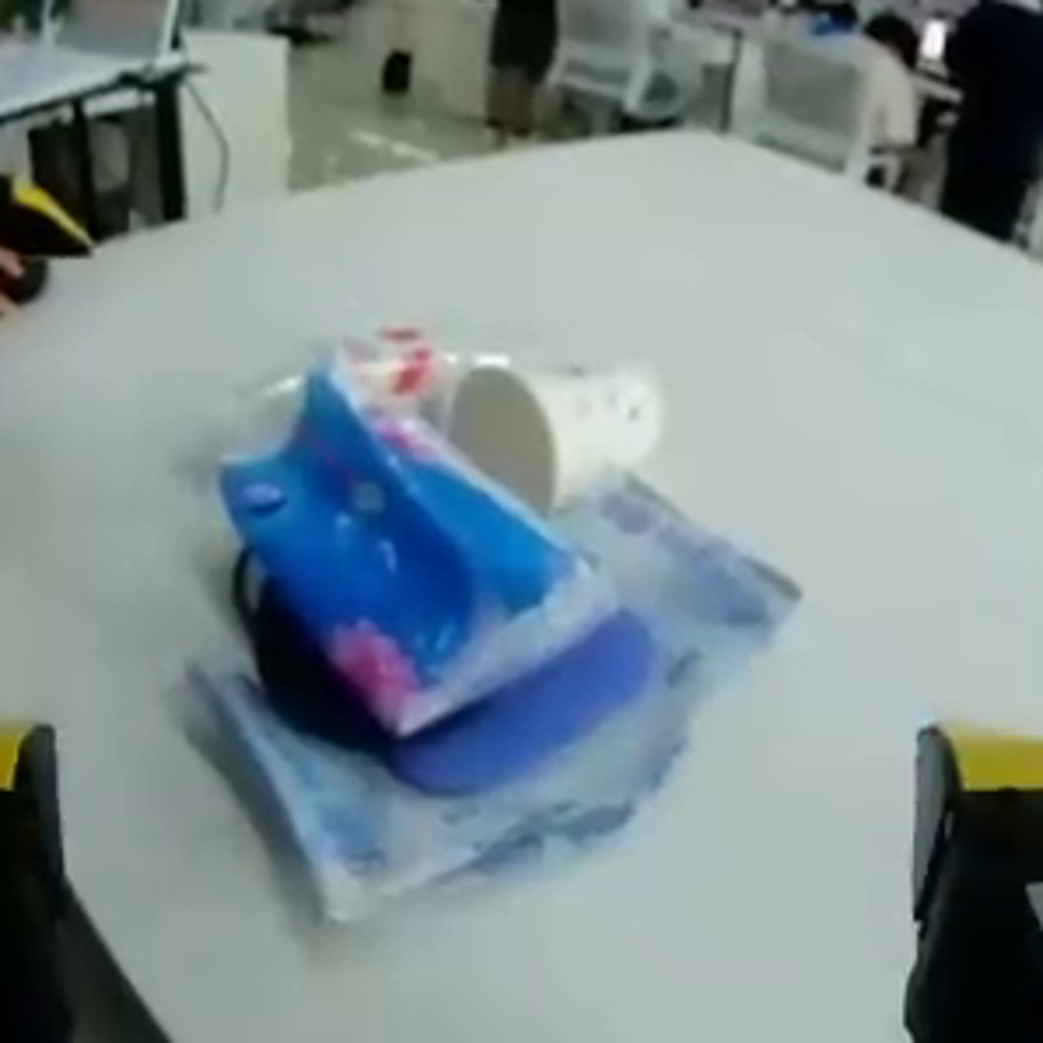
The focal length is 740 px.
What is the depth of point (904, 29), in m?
2.238
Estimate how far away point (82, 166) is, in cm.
155.7
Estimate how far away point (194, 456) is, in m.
0.359
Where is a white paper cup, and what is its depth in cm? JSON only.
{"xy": [554, 435], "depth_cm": 29.9}
